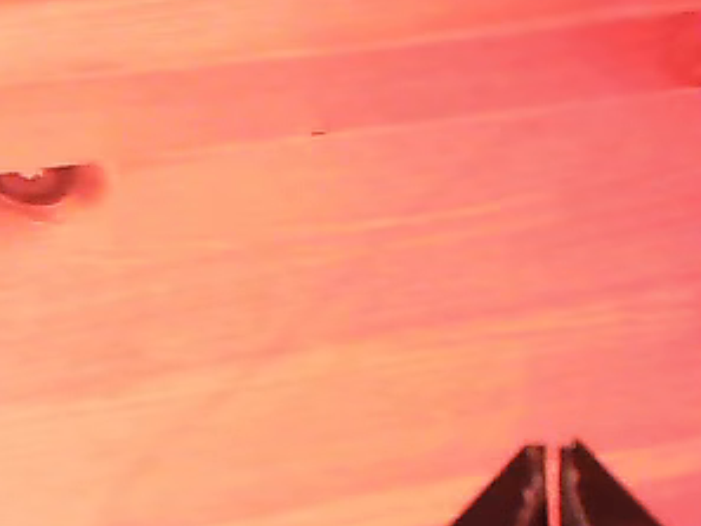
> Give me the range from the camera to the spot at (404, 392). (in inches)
10.5 inches.
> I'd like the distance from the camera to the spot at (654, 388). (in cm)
25.7 centimetres.
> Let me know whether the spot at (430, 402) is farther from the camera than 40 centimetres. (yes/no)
No.
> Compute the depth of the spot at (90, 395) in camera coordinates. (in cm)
27.9 centimetres.
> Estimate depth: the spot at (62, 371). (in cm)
28.5 centimetres.
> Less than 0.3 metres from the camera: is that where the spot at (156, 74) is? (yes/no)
No.
